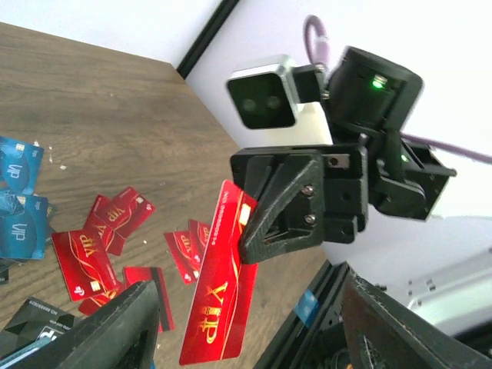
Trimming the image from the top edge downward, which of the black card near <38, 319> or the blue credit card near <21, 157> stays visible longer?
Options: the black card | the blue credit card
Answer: the black card
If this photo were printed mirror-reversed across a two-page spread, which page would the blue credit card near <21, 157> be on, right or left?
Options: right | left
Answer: right
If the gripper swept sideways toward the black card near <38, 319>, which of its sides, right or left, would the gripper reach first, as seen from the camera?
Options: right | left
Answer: right
